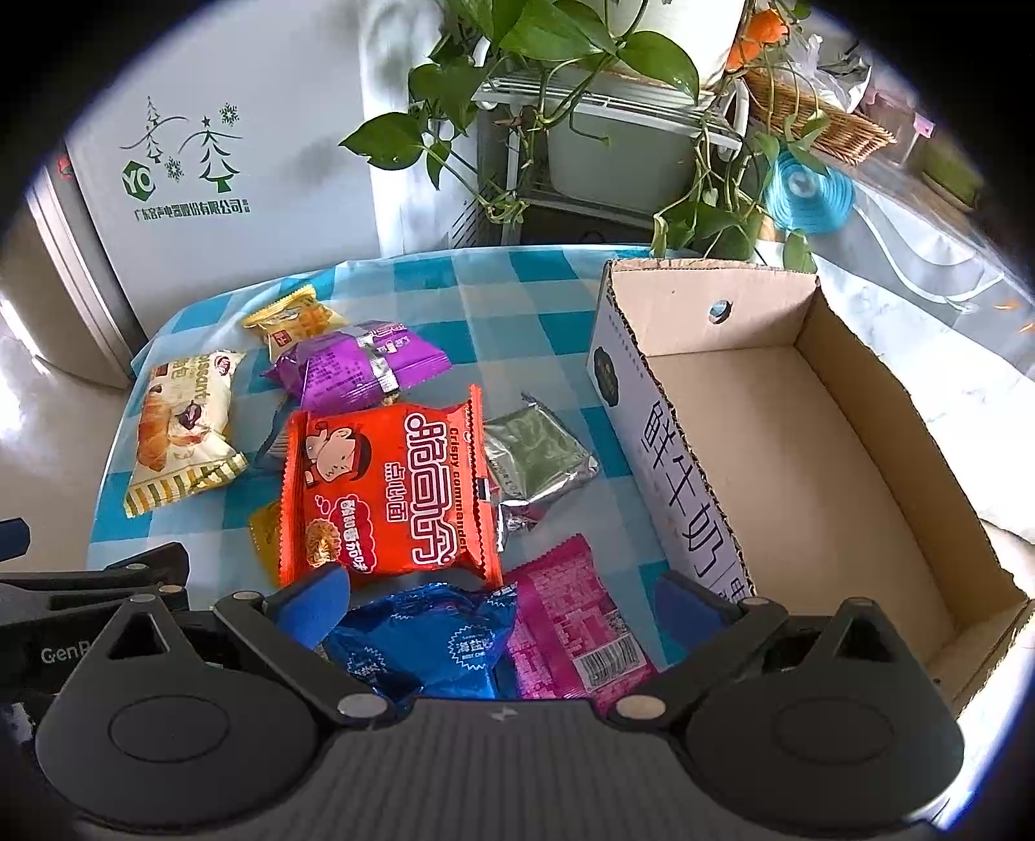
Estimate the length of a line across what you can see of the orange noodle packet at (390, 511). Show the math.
Physical span ≈ 7.8 cm
Edges: (390, 576), (391, 405)
Span in the image = sqrt((391 - 390)^2 + (576 - 405)^2) = 171 px
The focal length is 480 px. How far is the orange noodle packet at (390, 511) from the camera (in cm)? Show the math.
Distance = focal length * physical span / span in the image = 480 * 7.8 / 171 = 21.9 cm
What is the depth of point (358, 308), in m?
0.379
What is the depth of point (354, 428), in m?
0.219
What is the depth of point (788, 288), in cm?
29.6
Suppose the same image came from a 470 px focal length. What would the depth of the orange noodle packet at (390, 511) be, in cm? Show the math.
Distance = focal length * physical span / span in the image = 470 * 7.8 / 171 = 21.4 cm
